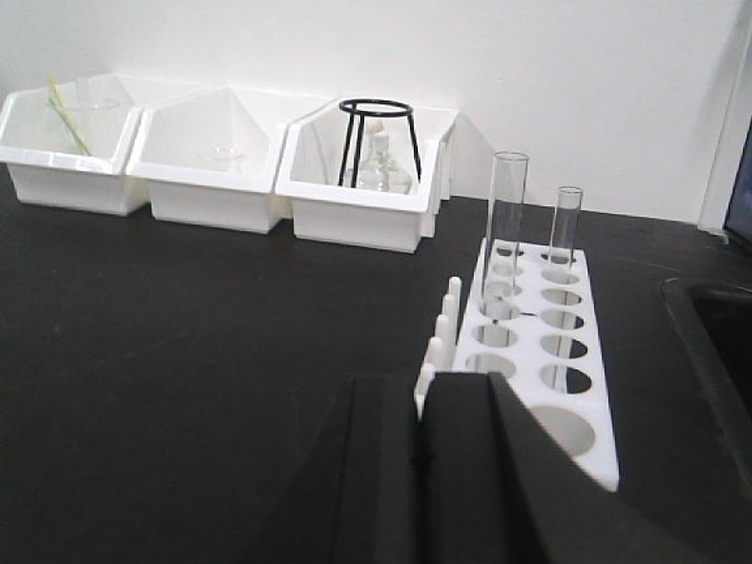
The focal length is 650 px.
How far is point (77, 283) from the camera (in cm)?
55.5
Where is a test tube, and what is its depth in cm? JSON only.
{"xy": [569, 196], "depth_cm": 38.2}
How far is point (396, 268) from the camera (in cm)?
62.4
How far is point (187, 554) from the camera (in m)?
0.309
